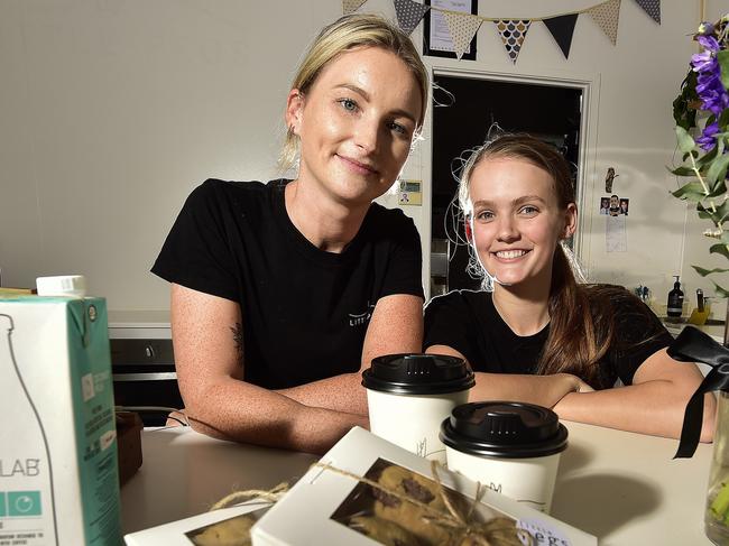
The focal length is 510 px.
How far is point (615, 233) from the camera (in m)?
2.986
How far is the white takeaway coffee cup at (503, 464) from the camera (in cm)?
42.8
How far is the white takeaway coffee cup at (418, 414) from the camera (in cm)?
52.6
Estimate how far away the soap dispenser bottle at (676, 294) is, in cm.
291.4
